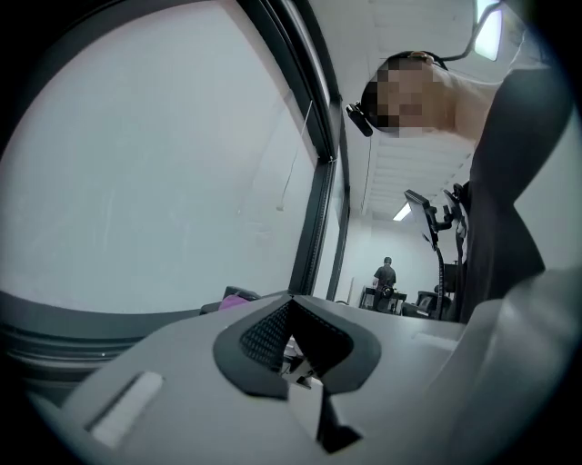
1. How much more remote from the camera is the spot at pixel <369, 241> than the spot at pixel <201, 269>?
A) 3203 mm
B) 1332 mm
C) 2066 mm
A) 3203 mm
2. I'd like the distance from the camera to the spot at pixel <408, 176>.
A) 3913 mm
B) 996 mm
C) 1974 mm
C) 1974 mm
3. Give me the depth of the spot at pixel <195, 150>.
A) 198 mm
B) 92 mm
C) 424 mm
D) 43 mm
A) 198 mm
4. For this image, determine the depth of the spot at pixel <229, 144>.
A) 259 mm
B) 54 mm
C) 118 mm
A) 259 mm
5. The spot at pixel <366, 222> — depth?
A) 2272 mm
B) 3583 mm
B) 3583 mm
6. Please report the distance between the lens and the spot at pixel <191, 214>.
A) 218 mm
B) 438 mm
A) 218 mm
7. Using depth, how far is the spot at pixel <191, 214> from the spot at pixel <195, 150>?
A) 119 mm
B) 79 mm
A) 119 mm
